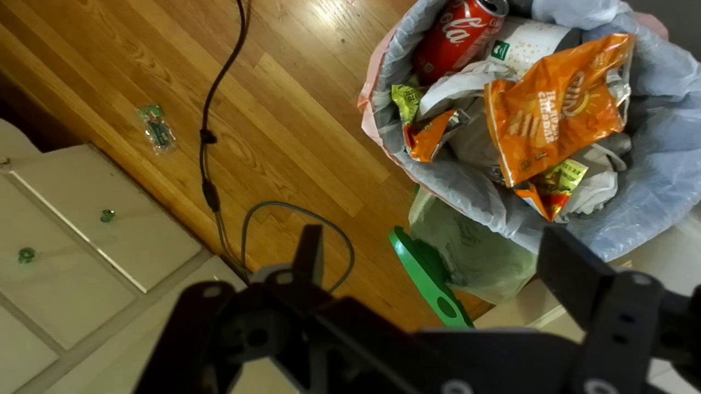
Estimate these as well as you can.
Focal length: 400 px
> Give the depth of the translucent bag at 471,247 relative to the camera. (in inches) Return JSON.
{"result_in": 32.1}
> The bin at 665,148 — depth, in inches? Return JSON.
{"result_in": 18.3}
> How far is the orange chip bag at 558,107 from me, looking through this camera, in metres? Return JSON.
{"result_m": 0.420}
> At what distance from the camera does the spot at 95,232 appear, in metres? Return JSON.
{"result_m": 1.050}
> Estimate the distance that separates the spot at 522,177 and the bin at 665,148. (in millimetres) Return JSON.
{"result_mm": 174}
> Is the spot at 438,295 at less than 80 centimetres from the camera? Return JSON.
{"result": true}
